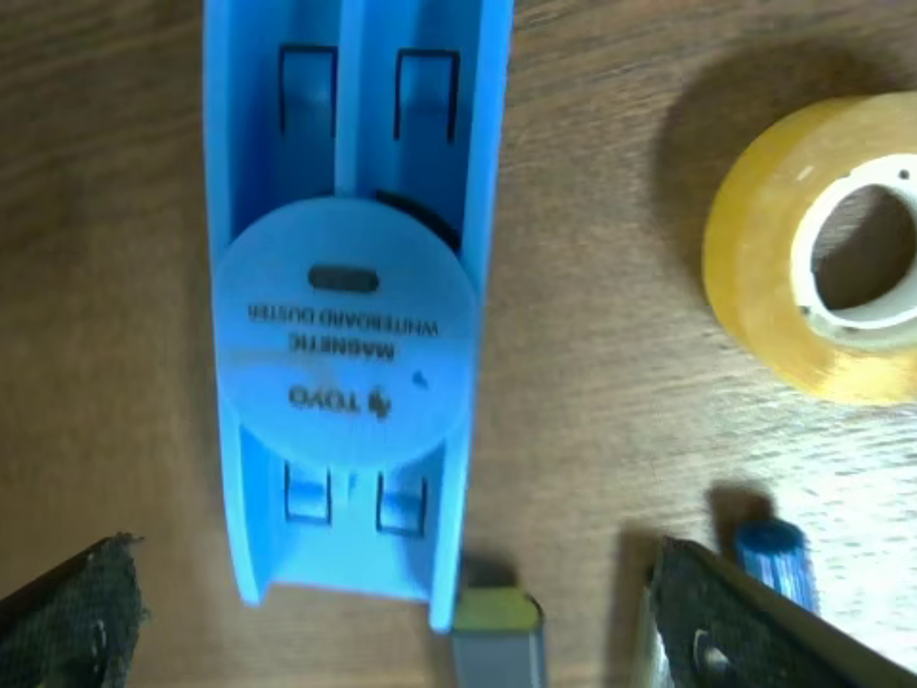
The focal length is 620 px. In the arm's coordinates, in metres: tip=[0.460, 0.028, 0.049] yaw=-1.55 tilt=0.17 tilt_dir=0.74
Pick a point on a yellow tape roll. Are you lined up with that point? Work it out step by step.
Yellow tape roll: at (856, 251)
Spot straight below the gripper: (418, 470)
Offset right in the image ≈ 0.088 m
Offset up in the image ≈ 0.042 m
Image right, in the arm's axes = (cos(yaw), sin(yaw)) = (cos(-1.55), sin(-1.55)) = (0.021, -1.000)
Image up, in the arm's axes = (-sin(yaw), cos(yaw)) = (1.000, 0.021)
Move = offset right × image right + offset up × image up = 0.088 × (0.021, -1.000) + 0.042 × (1.000, 0.021) = (0.044, -0.087) m
New position = tip + move = (0.460, 0.028) + (0.044, -0.087) = (0.504, -0.059) m
Length of the move = √(0.044² + (-0.087)²) = 0.097 m
Lined up (within 0.02 m)? 0.097 ≥ 0.02, so no
